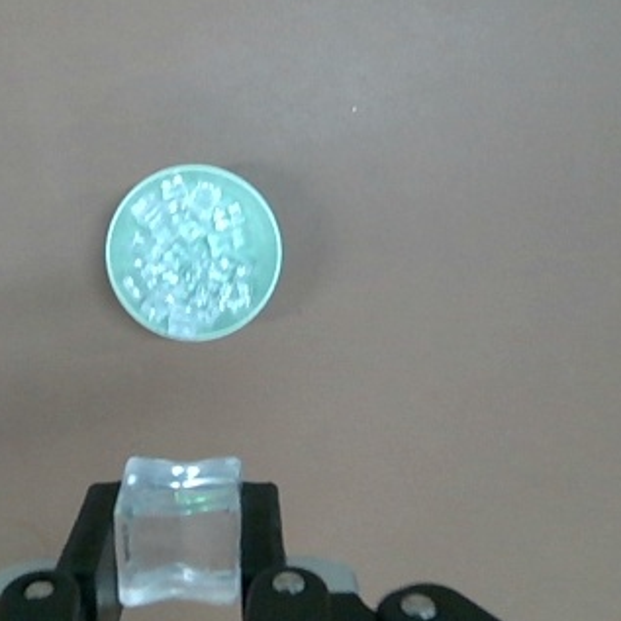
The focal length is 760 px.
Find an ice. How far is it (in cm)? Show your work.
Location: (177, 510)
Edges: (177, 463), (177, 598)
Size in pixels = 598 - 463 = 135 px
Physical size ≈ 2.6 cm
Depth = focal length × physical size / size in pixels = 760 × 2.6 / 135 = 14.6 cm
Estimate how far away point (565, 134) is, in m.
0.623
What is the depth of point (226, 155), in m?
0.621
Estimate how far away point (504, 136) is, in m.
0.623
